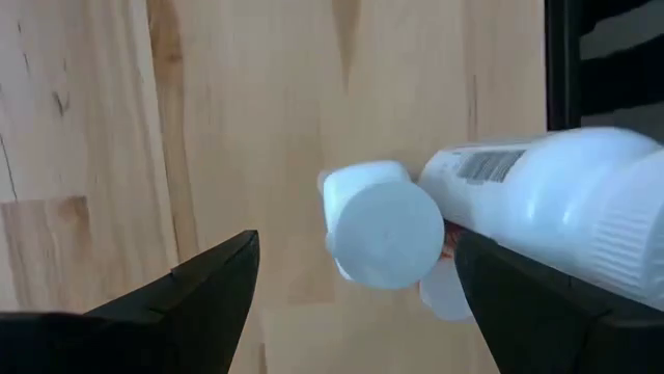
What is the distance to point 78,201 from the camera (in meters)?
0.180

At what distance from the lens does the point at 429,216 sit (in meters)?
0.109

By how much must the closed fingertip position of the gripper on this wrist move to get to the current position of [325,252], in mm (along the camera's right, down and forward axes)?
(-15, 18, 89)

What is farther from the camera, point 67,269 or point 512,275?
point 67,269

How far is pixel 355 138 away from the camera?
196mm

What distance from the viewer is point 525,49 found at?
0.204m

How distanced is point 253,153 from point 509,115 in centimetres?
15.7

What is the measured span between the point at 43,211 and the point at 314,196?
146mm

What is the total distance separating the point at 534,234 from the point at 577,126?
0.505 ft

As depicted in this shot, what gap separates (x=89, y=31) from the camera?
0.577ft

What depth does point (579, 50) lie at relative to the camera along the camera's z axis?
8.10 inches

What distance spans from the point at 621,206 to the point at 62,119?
238mm

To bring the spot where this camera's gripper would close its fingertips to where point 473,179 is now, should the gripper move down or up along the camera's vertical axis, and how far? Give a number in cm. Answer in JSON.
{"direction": "up", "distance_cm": 2.3}

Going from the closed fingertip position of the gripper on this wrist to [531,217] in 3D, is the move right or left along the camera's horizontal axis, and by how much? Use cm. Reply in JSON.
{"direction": "right", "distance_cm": 4.9}

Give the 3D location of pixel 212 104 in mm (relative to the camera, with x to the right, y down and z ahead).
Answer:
(-68, -47, 186)

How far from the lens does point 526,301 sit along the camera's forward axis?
7.4cm

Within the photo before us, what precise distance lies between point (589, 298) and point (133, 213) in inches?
7.87

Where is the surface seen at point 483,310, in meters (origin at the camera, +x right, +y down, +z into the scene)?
(0.041, 0.033, 0.091)

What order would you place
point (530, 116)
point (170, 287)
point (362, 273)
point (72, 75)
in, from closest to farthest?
point (170, 287), point (362, 273), point (72, 75), point (530, 116)

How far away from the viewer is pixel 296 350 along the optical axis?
0.200 metres

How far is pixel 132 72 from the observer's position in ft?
0.590

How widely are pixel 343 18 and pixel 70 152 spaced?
0.167 meters

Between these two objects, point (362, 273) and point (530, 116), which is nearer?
point (362, 273)

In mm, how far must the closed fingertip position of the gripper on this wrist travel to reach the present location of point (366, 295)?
104

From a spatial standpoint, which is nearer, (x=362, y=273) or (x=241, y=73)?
(x=362, y=273)

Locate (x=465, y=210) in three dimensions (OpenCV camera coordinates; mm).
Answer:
(52, 8, 133)

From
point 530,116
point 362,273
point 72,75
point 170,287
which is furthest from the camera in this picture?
point 530,116
